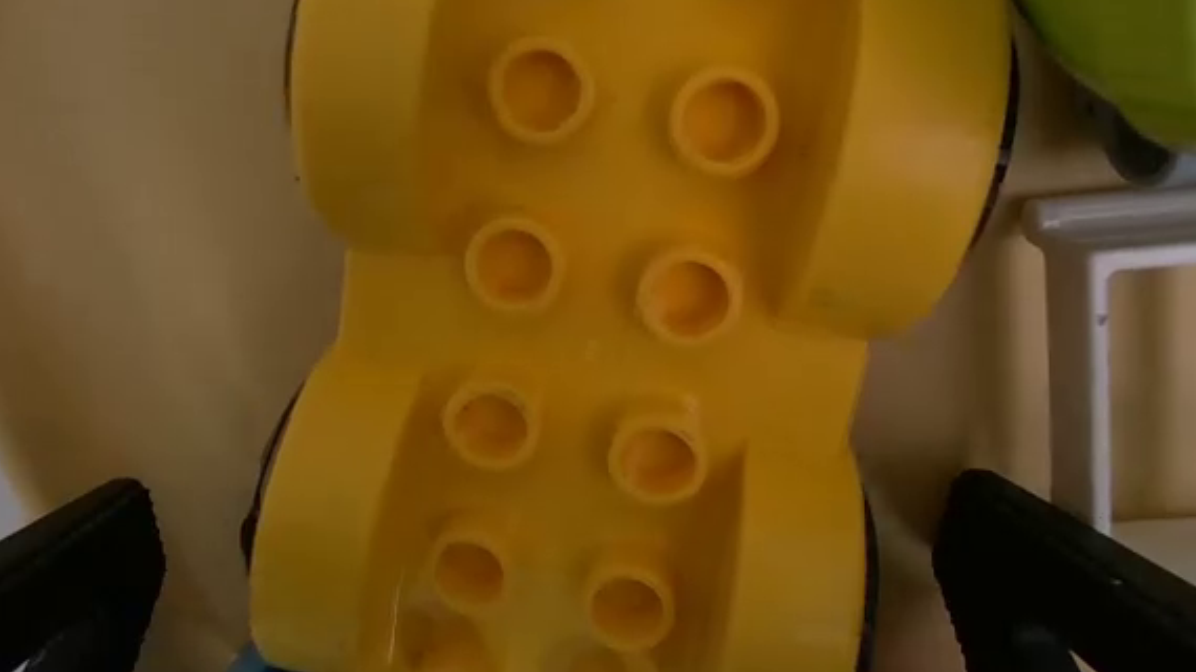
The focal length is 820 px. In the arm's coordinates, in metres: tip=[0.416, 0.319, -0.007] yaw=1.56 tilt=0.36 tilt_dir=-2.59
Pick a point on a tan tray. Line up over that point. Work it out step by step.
Tan tray: pixel (110, 114)
Going straight down, the gripper lands at: (550, 521)
Error right in the image ~ -0.059 m
Error up in the image ~ 0.046 m
Image right, in the arm's axes = (cos(yaw), sin(yaw)) = (cos(1.56), sin(1.56)) = (0.011, 1.000)
Image up, in the arm's axes = (-sin(yaw), cos(yaw)) = (-1.000, 0.011)
Move = error right * image right + error up * image up = -0.059 * (0.011, 1.000) + 0.046 * (-1.000, 0.011) = (-0.047, -0.058) m
Target = tip + move = (0.416, 0.319) + (-0.047, -0.058) = (0.369, 0.261) m
Distance to move = sqrt((-0.047)**2 + (-0.058)**2) = 0.075 m
Lined up before the move (within 0.02 m)? 0.075 >= 0.02, so no
